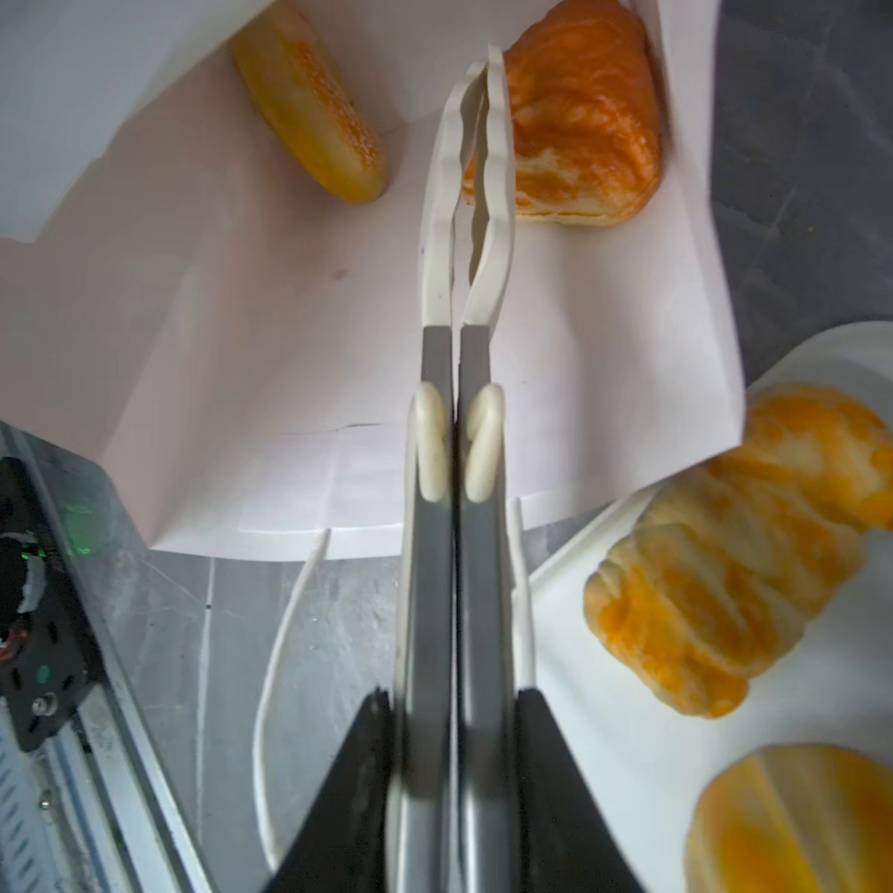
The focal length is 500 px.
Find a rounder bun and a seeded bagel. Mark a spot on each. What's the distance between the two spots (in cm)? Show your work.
Rounder bun: pixel (822, 819), depth ≈ 14.4 cm
Seeded bagel: pixel (312, 116), depth ≈ 23.3 cm
Gap in the image plane ≈ 29.6 cm
Depth gap = 23.3 − 14.4 = 8.9 cm
Distance = √(gap in the image plane² + depth gap²) = √(29.6² + 8.9²) = 30.9 cm
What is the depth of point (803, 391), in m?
0.166
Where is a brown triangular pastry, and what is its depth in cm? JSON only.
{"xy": [574, 131], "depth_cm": 17.4}
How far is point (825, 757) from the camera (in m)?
0.165
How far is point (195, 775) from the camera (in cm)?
27.5
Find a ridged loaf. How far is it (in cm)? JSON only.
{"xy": [729, 557], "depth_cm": 16.0}
